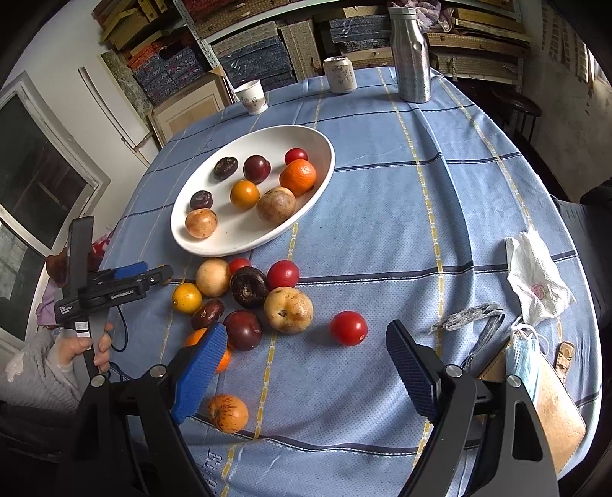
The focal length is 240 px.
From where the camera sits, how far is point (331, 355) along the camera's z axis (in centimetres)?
19.5

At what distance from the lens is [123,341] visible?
10.89 inches

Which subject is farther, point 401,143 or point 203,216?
point 401,143

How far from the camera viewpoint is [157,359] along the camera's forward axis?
0.244 metres

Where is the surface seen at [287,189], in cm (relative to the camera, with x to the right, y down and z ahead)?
(-2.3, -8.1, 25.8)

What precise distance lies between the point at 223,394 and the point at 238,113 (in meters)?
0.672

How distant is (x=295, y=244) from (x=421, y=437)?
0.233 m

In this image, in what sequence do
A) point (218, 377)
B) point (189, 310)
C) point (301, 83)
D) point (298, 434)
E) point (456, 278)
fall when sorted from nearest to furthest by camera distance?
point (298, 434)
point (456, 278)
point (218, 377)
point (189, 310)
point (301, 83)

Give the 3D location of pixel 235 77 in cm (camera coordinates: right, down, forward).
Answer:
(-43.7, -111.0, 106.1)

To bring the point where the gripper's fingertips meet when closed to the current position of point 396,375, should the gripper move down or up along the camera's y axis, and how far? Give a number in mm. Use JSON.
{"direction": "down", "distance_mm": 56}

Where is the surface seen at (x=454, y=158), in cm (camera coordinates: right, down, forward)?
(20.5, -14.4, 26.0)

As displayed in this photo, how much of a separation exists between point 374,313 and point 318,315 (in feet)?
0.173

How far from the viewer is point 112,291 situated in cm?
18.2

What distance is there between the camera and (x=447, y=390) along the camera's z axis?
63mm

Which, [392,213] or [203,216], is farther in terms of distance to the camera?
[203,216]

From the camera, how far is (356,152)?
316mm

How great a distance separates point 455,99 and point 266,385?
56.8cm

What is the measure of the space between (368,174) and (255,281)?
195 mm

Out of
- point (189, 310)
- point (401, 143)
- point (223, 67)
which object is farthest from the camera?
point (223, 67)

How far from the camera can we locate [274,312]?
199 millimetres

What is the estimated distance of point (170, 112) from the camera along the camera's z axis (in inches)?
44.18

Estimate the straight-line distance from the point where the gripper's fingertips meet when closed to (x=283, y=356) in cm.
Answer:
9.6

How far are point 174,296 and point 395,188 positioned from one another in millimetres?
291

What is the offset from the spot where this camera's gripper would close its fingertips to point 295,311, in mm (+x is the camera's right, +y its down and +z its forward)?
(-11, 6, 65)

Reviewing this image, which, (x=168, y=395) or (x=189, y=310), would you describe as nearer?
(x=168, y=395)

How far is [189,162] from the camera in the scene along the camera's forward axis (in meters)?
0.482

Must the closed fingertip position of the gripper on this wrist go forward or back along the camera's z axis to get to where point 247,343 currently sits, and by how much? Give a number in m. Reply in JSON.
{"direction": "forward", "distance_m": 0.068}
